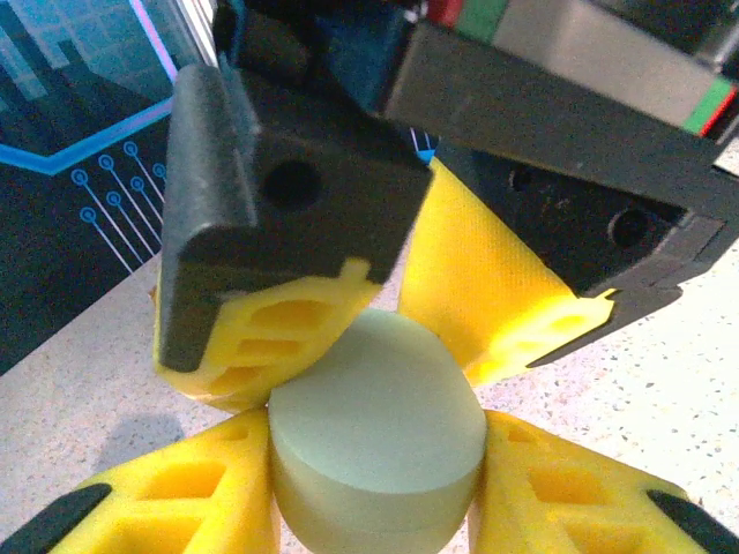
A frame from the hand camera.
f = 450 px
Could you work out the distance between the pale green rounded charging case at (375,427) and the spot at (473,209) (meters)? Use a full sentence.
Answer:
The vector from the pale green rounded charging case at (375,427) to the spot at (473,209) has a length of 0.052 meters.
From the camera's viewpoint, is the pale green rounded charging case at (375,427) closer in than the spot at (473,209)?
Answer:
yes
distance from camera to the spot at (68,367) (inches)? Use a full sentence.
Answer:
The depth of the spot at (68,367) is 16.5 inches.
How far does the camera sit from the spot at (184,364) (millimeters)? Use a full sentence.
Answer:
From where the picture was taken, the spot at (184,364) is about 66 millimeters away.
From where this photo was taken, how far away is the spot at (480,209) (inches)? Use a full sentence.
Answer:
From the viewpoint of this photo, the spot at (480,209) is 3.8 inches away.
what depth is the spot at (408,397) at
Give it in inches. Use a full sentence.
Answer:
From the lens, the spot at (408,397) is about 3.1 inches away.
